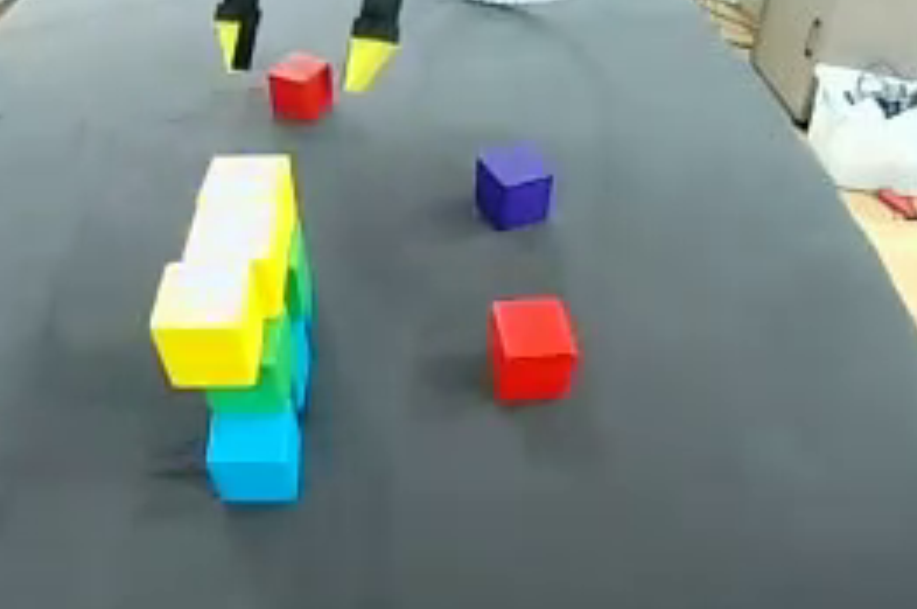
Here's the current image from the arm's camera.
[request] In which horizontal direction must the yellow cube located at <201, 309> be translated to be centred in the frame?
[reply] Right
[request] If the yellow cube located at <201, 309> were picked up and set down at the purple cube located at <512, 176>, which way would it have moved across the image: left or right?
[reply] Right
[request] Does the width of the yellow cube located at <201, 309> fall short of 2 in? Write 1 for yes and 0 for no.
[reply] 1
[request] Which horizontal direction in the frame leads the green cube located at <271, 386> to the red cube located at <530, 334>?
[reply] Right
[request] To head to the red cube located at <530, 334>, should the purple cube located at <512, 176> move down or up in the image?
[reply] Down
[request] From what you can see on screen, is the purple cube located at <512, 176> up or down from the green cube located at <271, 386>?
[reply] Up
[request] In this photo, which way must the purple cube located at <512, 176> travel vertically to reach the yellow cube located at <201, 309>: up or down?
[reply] Down
